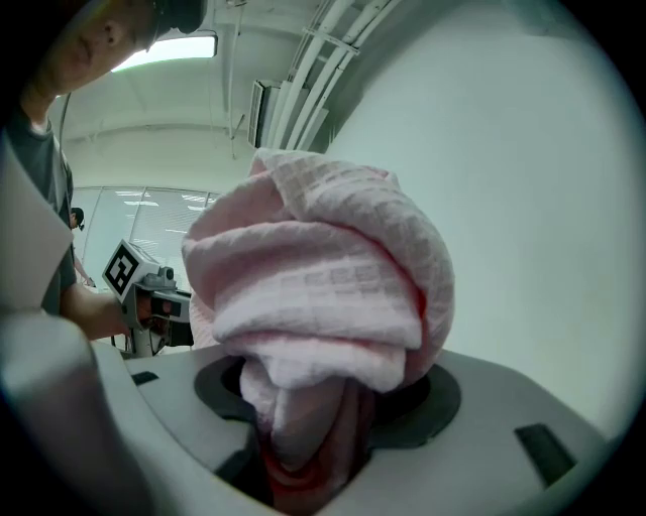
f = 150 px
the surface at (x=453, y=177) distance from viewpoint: 37.0 cm
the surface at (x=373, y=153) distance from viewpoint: 74.3 cm
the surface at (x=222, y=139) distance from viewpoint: 185.1 cm
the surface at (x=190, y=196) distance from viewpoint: 174.5 cm
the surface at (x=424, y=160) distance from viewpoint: 46.5 cm
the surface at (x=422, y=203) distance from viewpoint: 48.0 cm
